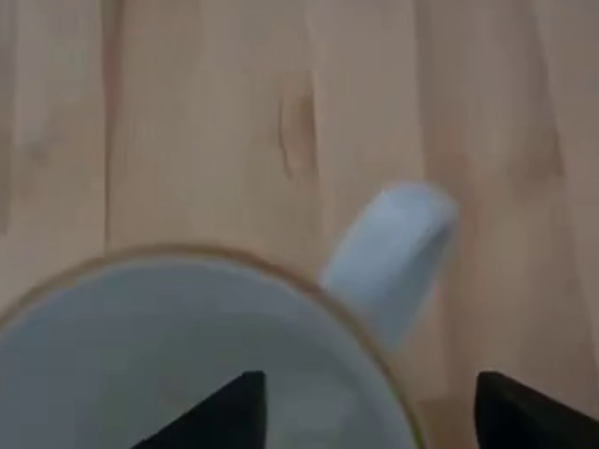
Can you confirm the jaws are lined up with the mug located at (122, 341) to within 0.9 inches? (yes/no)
no
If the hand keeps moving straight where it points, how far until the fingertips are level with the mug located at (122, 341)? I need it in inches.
0.3
